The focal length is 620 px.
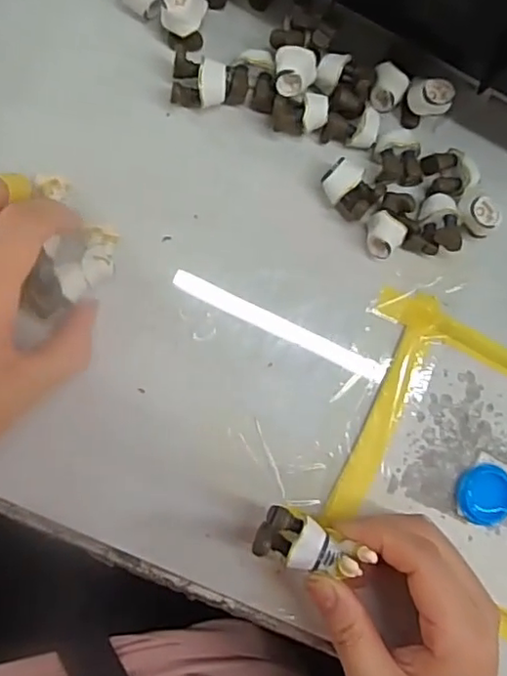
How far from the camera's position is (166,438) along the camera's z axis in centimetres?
29.9

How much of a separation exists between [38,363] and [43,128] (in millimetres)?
117

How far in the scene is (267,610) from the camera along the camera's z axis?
302mm

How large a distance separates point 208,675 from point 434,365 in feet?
0.716

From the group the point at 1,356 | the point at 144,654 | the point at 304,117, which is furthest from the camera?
the point at 144,654

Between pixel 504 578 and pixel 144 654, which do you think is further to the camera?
pixel 144 654

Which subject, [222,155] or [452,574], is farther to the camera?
[222,155]

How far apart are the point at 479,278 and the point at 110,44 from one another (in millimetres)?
220

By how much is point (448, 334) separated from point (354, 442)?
0.074 metres

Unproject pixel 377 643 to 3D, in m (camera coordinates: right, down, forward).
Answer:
(0.051, 0.125, 0.254)

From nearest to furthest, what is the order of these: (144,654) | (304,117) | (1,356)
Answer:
(1,356) < (304,117) < (144,654)

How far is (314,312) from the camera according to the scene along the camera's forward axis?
1.025ft

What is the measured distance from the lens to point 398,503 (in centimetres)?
30.6

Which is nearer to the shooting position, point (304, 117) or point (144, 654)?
point (304, 117)

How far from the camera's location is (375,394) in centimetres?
30.7

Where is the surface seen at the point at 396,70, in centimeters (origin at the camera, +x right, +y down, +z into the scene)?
(7.1, -13.2, 29.9)

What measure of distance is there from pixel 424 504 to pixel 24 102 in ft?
0.907

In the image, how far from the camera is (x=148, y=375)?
29.9cm

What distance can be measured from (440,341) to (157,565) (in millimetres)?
177

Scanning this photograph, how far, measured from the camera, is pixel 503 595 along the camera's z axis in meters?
0.307

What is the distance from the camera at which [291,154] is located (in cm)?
31.2

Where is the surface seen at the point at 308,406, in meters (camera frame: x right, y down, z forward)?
(0.027, 0.034, 0.306)

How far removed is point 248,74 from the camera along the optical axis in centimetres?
30.1
